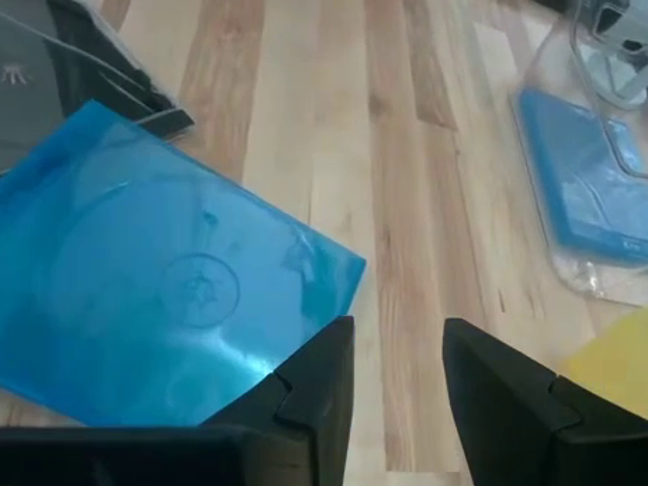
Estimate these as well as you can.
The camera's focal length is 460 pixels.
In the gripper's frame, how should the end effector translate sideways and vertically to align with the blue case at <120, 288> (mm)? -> left: 118 millimetres and down: 31 millimetres
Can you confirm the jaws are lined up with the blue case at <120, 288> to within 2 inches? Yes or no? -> no
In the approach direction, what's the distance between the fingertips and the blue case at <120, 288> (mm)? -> 91 millimetres
